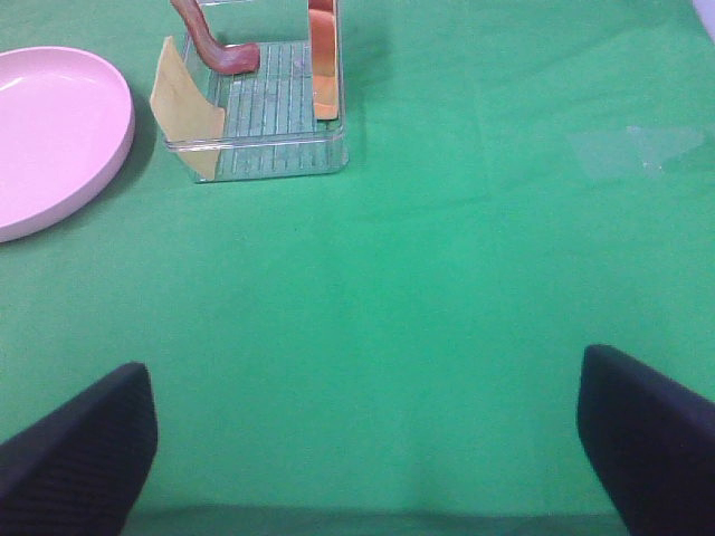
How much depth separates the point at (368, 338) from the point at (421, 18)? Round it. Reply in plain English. 18 cm.
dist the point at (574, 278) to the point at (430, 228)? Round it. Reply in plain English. Somewhere around 10 cm.
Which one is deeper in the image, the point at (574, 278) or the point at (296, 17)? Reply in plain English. Looks like the point at (296, 17).
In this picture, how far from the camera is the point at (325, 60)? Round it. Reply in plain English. 42 cm or so.
